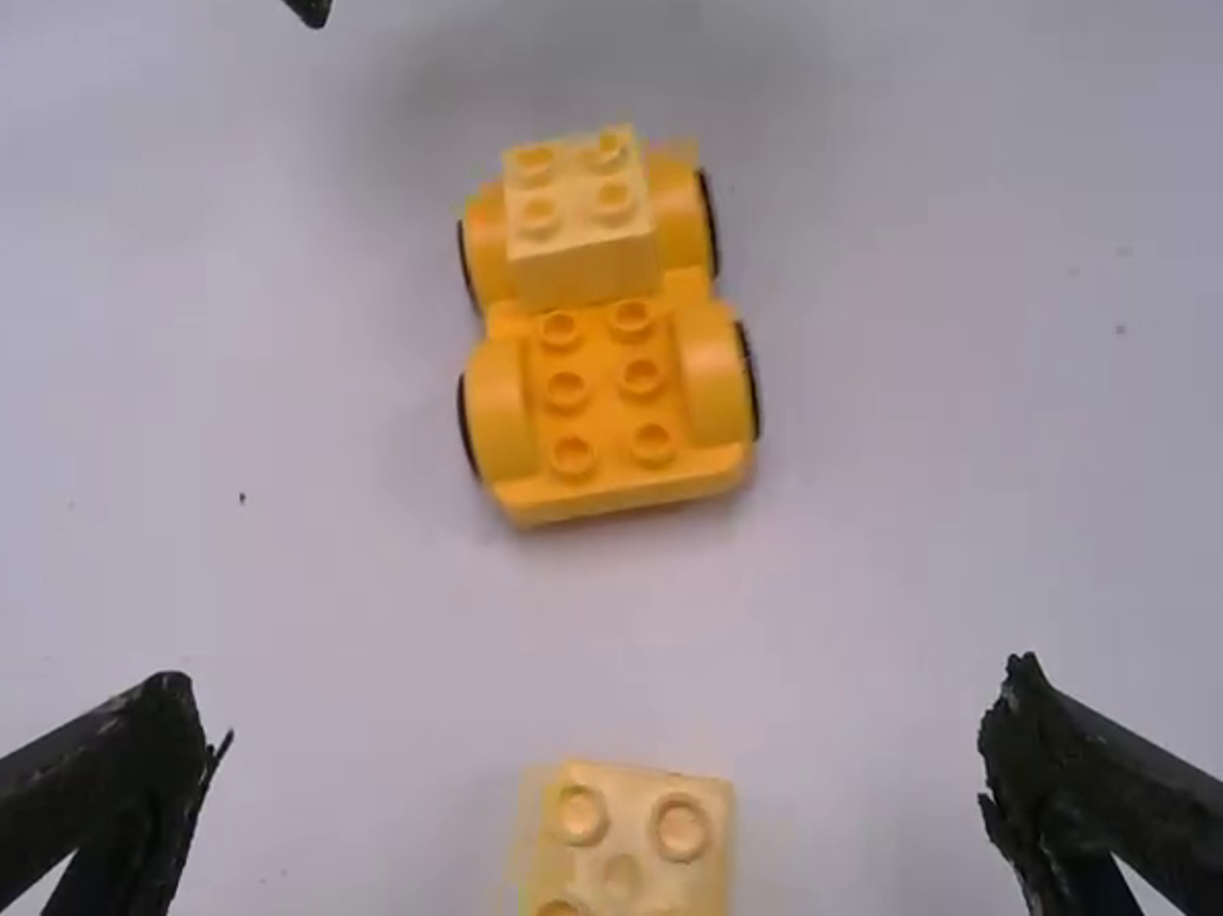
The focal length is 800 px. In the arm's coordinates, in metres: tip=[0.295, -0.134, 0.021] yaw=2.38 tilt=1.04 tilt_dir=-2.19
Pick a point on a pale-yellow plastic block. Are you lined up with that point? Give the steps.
Pale-yellow plastic block: pixel (631, 837)
Where the gripper would land if lowered straight down: (644, 776)
Gap right in the image ≈ -0.002 m
Gap up in the image ≈ -0.009 m
Image right, in the arm's axes = (cos(yaw), sin(yaw)) = (cos(2.38), sin(2.38)) = (-0.724, 0.690)
Image up, in the arm's axes = (-sin(yaw), cos(yaw)) = (-0.690, -0.724)
Move = gap right · image right + gap up · image up = -0.002 · (-0.724, 0.690) + (-0.009) · (-0.690, -0.724) = (0.008, 0.005) m
Target = tip + move = (0.295, -0.134) + (0.008, 0.005) = (0.303, -0.129) m
Distance to move = √(0.008² + 0.005²) = 0.009 m
Lined up (within 0.02 m)? 0.009 < 0.02, so yes
